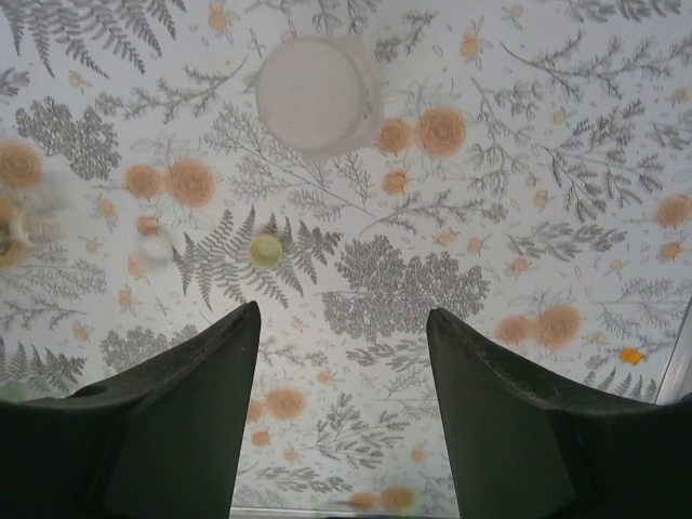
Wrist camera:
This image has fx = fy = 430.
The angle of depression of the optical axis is 70 degrees.
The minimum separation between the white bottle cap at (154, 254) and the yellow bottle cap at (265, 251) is 6.9 centimetres.
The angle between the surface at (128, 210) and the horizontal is 0 degrees.
